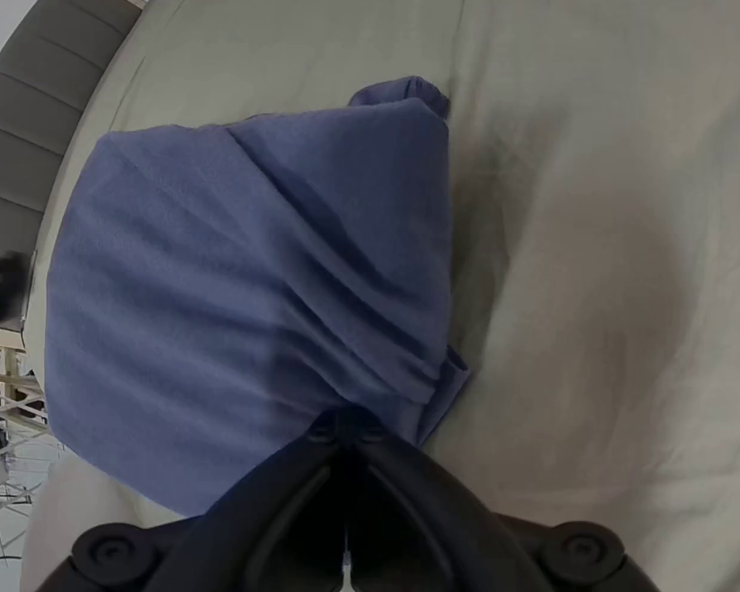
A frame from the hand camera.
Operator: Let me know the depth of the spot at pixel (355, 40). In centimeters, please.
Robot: 13.6 cm
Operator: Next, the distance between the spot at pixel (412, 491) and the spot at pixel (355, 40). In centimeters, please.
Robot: 18.3 cm
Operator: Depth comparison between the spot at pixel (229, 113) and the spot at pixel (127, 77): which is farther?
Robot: the spot at pixel (127, 77)
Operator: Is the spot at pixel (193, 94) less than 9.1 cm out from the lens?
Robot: nope
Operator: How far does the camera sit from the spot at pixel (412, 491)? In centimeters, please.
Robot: 6.8 cm
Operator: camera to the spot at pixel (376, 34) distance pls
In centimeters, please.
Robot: 13.1 cm
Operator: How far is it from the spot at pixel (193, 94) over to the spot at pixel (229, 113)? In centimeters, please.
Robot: 7.6 cm
